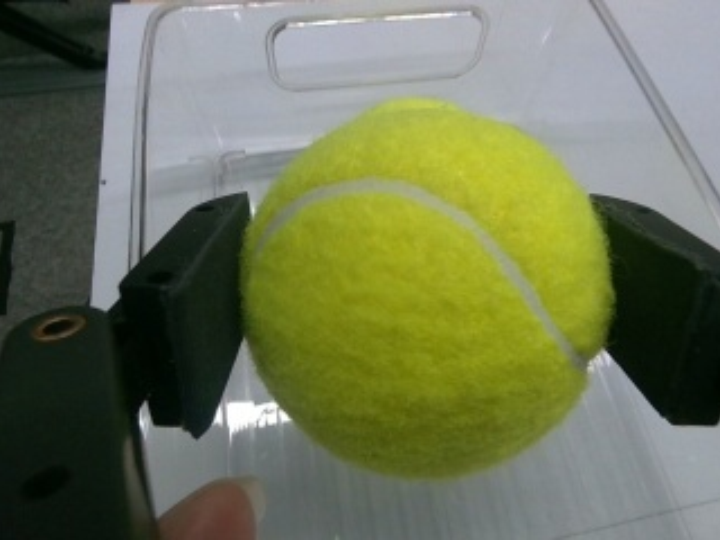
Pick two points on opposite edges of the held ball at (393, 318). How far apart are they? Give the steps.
Actual size: about 6.8 cm
Endpoints: (283, 410), (567, 174)
Size in the image = sqrt((567 - 283)^2 + (410 - 174)^2) = 369 px
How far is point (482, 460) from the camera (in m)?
0.087
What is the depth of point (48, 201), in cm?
98.6
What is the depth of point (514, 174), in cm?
8.1
